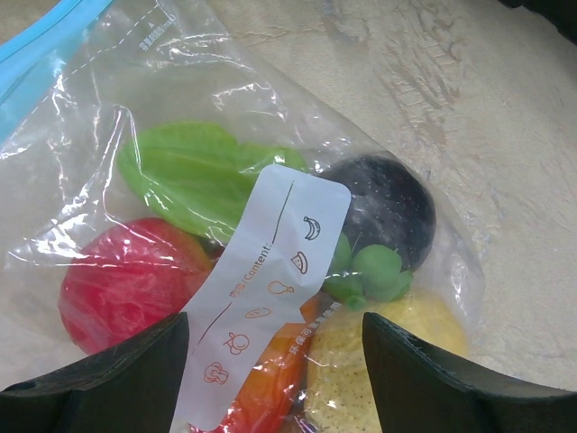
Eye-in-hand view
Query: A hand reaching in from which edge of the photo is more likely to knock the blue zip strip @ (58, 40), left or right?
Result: Left
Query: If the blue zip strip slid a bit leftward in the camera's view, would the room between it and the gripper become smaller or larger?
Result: Larger
